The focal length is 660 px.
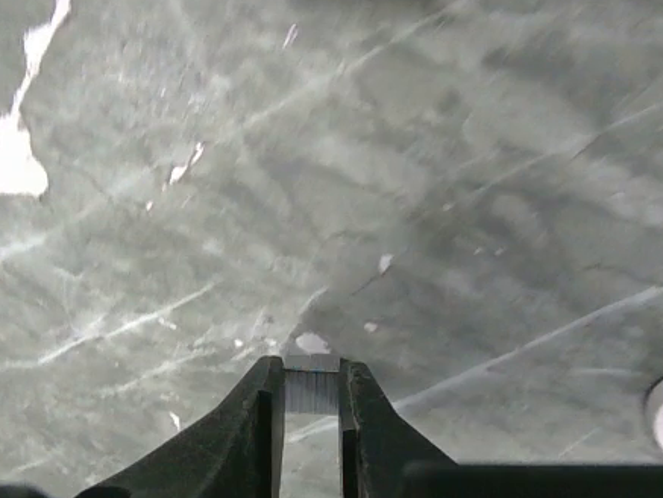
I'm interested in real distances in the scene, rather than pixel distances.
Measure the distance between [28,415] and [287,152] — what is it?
0.357 ft

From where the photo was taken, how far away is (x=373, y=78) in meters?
0.132

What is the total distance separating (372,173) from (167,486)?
8.4 cm

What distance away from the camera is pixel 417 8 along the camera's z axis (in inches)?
4.95

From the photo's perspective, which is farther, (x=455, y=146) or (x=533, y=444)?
(x=533, y=444)

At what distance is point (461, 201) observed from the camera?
142 mm

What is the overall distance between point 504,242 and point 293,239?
0.154 ft

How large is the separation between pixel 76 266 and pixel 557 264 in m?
0.112

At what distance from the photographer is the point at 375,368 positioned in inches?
6.44

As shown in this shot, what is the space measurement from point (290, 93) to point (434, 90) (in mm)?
29

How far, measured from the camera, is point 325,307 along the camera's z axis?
15.7cm

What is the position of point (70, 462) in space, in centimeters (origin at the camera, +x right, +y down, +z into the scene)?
(-7.6, 6.2, 18.9)

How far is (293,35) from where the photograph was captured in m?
0.130

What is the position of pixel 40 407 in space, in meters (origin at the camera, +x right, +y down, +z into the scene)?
(-0.081, 0.044, 0.180)

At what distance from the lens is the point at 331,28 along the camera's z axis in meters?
0.129

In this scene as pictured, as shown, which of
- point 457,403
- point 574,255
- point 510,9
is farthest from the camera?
point 457,403

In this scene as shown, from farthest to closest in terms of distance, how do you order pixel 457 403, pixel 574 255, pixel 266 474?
pixel 457 403
pixel 574 255
pixel 266 474

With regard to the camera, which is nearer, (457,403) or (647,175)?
(647,175)

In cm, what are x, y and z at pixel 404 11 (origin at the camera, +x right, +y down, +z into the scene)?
(1.4, -4.4, 12.6)

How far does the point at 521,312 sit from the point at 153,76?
96 millimetres

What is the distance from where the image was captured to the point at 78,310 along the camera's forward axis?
0.164m

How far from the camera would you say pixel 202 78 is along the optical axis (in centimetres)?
13.5

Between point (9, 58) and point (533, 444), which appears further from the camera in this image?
point (533, 444)
